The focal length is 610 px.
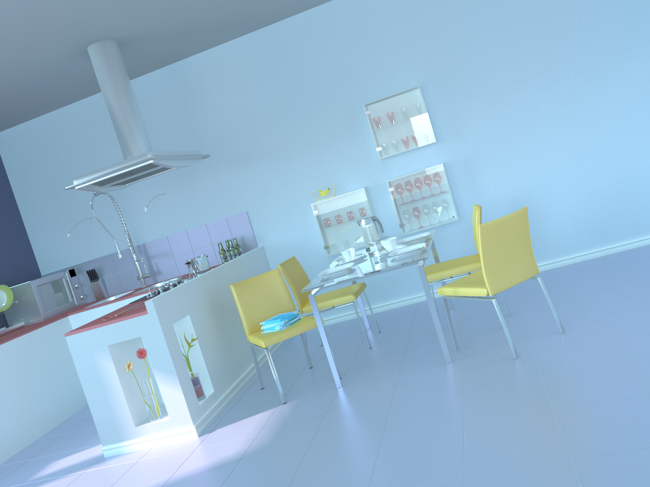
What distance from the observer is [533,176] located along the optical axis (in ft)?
15.4

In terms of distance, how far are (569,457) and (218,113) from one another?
3959 millimetres

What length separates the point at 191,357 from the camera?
3.71 m

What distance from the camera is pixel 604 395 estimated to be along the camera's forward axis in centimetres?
242

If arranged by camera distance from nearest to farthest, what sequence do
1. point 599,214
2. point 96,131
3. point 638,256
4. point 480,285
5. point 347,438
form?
1. point 347,438
2. point 480,285
3. point 638,256
4. point 599,214
5. point 96,131

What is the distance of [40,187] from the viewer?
18.4ft

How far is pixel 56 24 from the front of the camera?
3.59 m

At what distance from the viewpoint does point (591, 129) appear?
4.55m

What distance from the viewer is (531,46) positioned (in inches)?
179

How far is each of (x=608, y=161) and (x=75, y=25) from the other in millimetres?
3788

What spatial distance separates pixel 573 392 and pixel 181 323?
7.26 feet

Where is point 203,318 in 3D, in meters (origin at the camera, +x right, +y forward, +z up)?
(-0.76, 3.83, -0.47)

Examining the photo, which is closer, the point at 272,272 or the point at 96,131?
the point at 272,272

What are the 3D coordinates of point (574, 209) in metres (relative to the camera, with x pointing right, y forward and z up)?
(1.88, 4.66, 0.25)

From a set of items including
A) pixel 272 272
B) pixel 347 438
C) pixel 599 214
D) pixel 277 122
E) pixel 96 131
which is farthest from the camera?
pixel 96 131

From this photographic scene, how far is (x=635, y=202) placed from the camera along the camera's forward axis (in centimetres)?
457

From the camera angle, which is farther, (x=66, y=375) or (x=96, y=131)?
(x=96, y=131)

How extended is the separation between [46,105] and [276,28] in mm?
2096

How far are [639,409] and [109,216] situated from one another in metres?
4.56

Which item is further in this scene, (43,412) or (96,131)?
(96,131)

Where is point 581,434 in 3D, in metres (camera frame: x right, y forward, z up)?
(0.90, 2.18, -0.67)

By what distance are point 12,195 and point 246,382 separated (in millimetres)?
3141

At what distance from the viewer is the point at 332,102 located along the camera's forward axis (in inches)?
194
